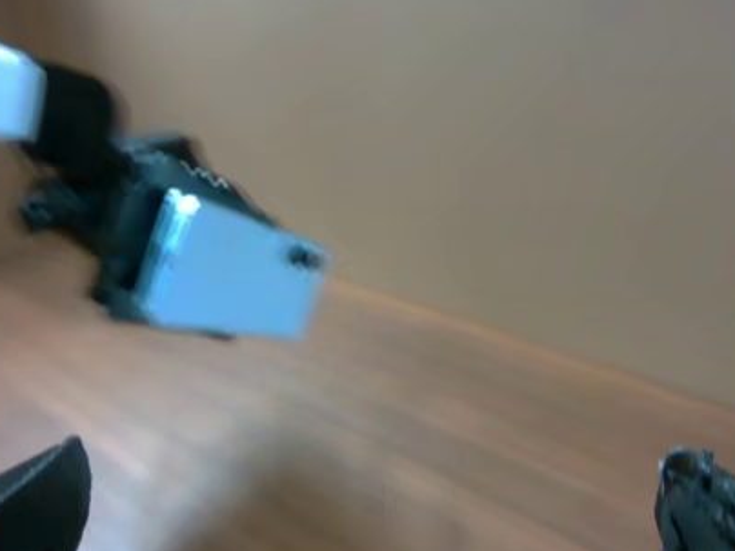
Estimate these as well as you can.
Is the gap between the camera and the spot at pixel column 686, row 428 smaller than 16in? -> No
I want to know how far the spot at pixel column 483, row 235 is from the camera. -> 26.3in
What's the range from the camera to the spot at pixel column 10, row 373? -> 26.1in
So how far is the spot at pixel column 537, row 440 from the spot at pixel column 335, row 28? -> 19.6in
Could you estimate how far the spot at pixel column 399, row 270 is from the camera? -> 30.2in
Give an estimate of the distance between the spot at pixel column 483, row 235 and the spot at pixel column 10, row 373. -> 21.7in
